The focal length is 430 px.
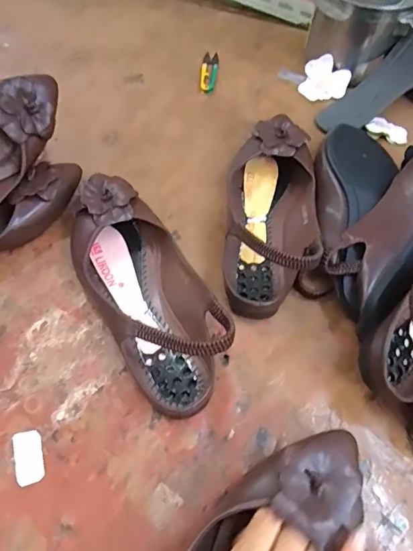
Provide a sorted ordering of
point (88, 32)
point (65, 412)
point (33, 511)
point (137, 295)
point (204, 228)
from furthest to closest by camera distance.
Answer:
1. point (88, 32)
2. point (204, 228)
3. point (137, 295)
4. point (65, 412)
5. point (33, 511)

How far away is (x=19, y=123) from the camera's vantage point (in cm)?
42.9

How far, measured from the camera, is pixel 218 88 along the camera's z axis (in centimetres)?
60.4

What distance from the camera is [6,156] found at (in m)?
0.454

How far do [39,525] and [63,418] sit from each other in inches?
3.08

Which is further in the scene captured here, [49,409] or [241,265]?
[241,265]

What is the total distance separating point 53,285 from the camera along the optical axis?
43.3cm

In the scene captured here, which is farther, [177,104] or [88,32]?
[88,32]

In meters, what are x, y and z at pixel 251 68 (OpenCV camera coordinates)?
(0.066, -0.307, 0.640)

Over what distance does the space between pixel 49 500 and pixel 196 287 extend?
20.5cm

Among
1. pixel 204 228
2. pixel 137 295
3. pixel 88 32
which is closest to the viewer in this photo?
pixel 137 295

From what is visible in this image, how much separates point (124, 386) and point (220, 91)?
16.79 inches

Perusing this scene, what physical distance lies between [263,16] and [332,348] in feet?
1.885

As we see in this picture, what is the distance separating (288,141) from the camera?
19.21 inches

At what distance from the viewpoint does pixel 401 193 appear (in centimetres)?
43.7

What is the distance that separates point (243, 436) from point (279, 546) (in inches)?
3.73

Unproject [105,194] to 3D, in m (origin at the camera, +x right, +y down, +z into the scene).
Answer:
(-0.102, -0.082, 0.439)

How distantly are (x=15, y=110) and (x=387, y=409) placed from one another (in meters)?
0.445

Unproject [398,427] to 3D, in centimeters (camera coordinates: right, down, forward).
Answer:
(16.2, 12.9, 36.5)

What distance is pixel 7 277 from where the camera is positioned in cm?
43.7

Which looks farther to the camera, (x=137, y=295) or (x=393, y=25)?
(x=393, y=25)

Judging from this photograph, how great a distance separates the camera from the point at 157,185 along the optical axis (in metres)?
0.512

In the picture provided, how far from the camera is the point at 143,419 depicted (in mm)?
363
